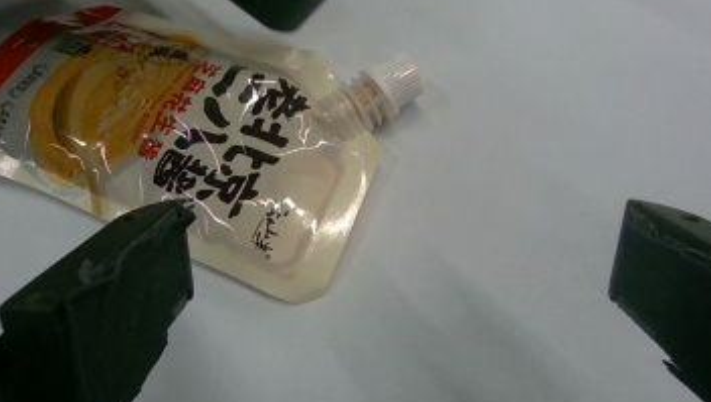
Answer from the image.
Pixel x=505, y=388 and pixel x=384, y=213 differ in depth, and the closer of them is pixel x=505, y=388.
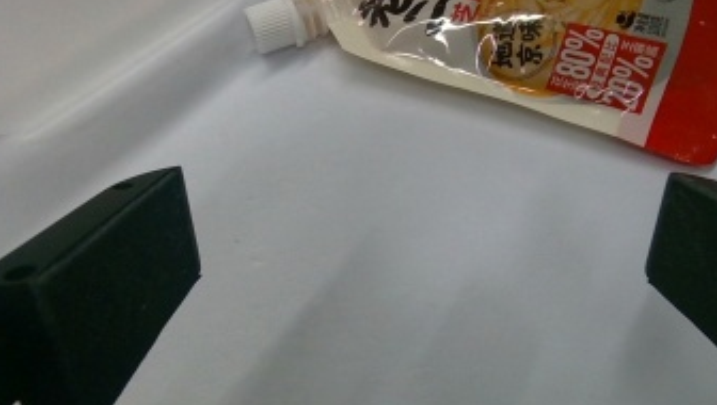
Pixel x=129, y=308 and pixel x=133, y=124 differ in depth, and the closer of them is pixel x=129, y=308.
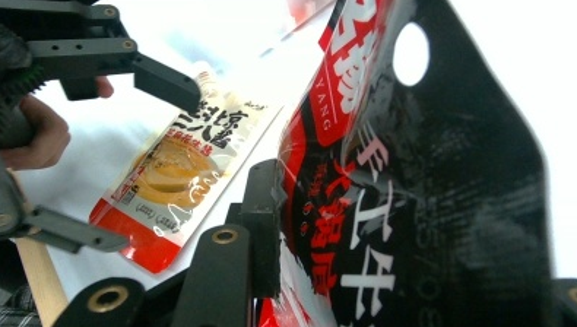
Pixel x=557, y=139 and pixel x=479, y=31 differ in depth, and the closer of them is pixel x=557, y=139.
